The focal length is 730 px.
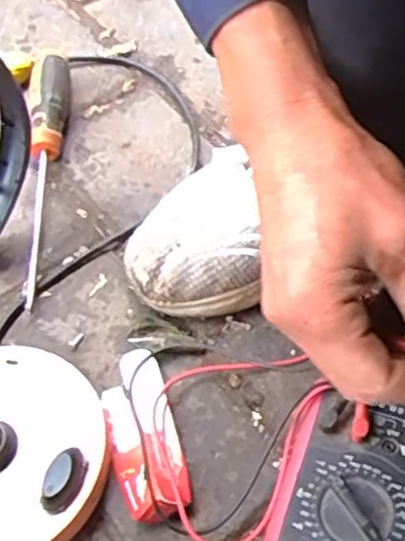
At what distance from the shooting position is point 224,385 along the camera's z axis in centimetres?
48.8

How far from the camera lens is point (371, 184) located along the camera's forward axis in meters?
0.292

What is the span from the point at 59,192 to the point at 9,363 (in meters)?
0.162

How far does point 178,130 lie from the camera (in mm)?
627

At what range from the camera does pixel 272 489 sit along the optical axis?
438 mm

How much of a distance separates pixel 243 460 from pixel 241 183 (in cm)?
18.4

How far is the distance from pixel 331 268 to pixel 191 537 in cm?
20.9

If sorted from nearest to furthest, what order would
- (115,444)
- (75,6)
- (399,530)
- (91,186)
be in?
(399,530)
(115,444)
(91,186)
(75,6)

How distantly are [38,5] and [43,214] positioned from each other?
0.877 ft

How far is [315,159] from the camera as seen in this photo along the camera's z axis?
29.8cm

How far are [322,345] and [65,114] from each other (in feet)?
1.339

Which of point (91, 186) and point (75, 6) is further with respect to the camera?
point (75, 6)

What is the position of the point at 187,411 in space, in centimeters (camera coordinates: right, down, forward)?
(-1.0, 9.4, 47.9)

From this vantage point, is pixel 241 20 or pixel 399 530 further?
pixel 399 530

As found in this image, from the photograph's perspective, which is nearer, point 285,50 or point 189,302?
point 285,50

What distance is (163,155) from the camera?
61.3cm

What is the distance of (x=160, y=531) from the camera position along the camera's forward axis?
433 millimetres

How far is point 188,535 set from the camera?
422 mm

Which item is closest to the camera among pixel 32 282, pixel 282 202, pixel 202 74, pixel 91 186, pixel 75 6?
pixel 282 202

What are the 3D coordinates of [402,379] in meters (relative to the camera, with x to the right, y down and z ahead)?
(0.084, 0.046, 0.299)

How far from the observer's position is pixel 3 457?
0.442 metres

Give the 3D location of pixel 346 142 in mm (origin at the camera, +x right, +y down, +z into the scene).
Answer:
(58, -52, 297)

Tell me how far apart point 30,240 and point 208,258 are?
0.529 feet
